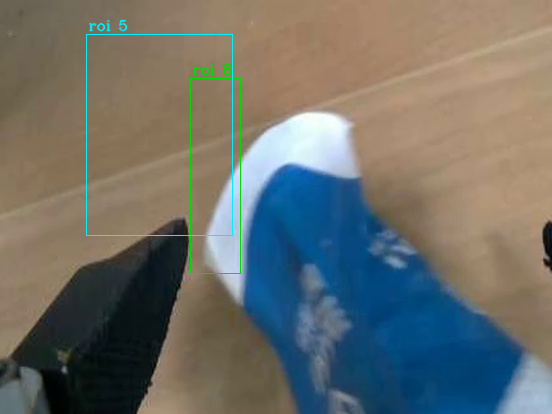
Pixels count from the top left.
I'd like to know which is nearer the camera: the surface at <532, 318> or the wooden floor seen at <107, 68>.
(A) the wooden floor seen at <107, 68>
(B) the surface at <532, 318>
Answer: (B)
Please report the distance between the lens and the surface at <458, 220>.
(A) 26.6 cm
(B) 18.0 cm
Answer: (B)
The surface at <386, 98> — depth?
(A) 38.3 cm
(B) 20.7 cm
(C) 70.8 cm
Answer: (B)
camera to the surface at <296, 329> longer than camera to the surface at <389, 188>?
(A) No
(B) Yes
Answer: (A)
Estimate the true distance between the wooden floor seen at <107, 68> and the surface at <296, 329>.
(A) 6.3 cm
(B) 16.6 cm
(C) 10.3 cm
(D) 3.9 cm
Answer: (B)
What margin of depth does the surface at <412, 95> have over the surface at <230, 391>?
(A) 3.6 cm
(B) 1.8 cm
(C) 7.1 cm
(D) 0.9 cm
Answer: (A)
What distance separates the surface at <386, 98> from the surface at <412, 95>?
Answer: 1.3 cm
